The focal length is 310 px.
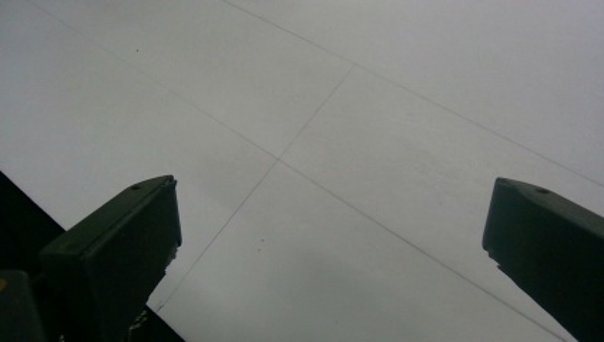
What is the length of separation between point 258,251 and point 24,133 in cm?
18.7

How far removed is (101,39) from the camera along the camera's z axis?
0.25 metres

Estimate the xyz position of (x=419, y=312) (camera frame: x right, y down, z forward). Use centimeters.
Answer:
(6.1, 7.4, 16.0)

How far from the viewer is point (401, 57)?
0.742ft

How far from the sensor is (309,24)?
9.56 inches

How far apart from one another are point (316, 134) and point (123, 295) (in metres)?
0.16

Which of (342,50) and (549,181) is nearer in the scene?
(549,181)

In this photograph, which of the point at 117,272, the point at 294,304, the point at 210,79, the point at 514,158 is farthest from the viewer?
the point at 210,79

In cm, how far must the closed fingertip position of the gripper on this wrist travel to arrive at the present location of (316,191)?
7.6

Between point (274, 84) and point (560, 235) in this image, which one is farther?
point (274, 84)

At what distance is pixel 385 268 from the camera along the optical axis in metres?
0.17

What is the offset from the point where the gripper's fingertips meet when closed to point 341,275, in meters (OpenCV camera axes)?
(0.013, 0.051, 0.056)

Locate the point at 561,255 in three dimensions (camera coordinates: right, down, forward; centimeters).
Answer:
(5.8, 1.9, 6.8)

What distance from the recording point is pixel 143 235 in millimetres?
72

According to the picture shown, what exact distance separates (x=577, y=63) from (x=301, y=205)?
219 millimetres

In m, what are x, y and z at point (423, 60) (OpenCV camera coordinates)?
(0.089, -0.080, 0.224)

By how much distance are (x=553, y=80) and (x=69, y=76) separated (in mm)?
351

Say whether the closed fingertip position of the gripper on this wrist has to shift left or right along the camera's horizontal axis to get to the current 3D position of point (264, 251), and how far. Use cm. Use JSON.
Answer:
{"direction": "left", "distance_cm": 3.0}

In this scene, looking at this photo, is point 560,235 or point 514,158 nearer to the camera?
point 560,235

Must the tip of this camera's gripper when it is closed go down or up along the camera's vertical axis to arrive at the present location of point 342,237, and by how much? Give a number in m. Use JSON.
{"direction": "down", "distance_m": 0.031}

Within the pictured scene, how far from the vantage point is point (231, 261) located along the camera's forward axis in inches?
6.86

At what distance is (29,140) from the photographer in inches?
8.34

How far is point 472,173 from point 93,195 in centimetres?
23.6

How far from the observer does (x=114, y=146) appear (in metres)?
0.21

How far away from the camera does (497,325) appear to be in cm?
15.6

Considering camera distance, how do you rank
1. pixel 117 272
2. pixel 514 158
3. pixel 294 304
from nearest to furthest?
pixel 117 272 < pixel 294 304 < pixel 514 158

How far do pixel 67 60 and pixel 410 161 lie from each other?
267 mm
